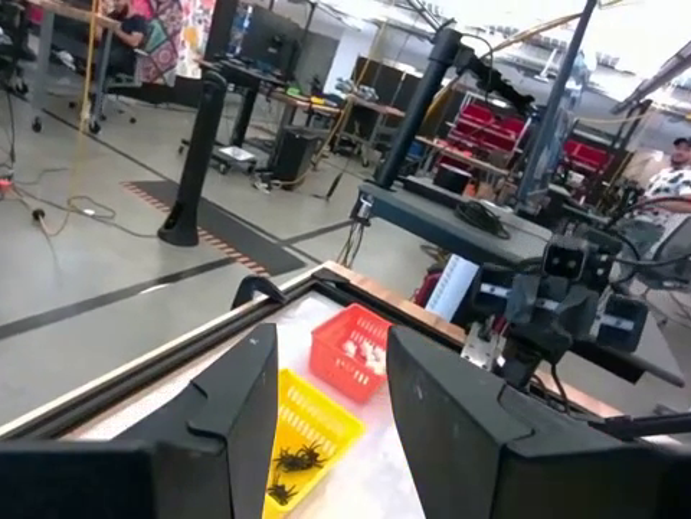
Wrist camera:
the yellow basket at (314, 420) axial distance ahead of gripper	31 cm
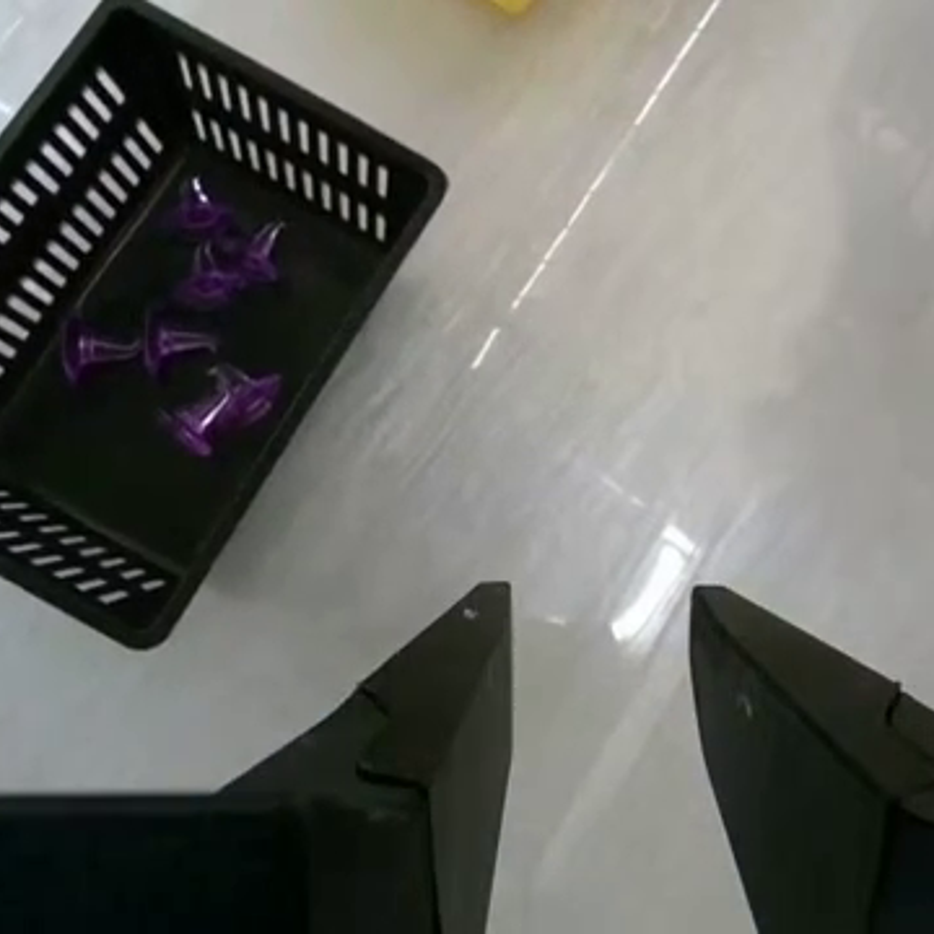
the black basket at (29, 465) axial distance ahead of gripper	15 cm
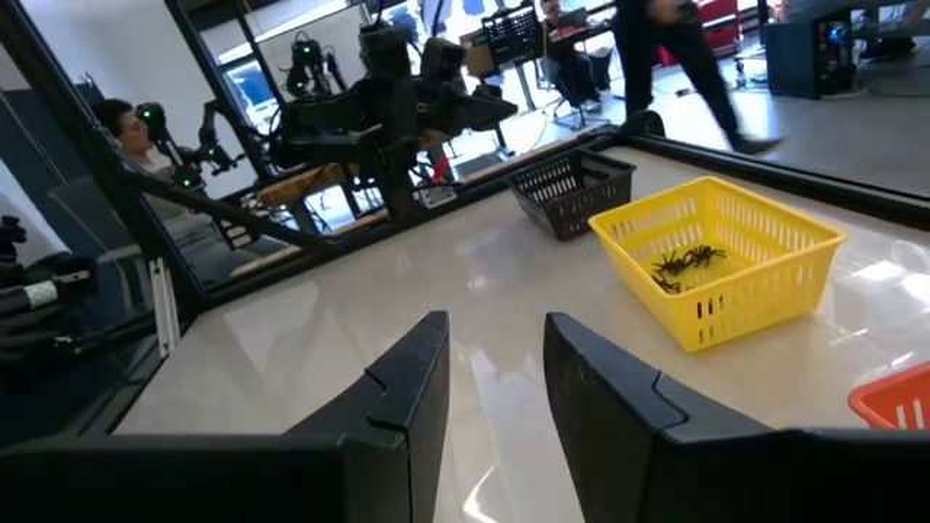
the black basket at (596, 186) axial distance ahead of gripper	41 cm
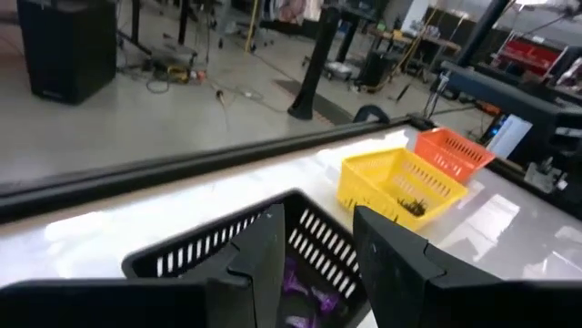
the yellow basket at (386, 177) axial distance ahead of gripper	32 cm
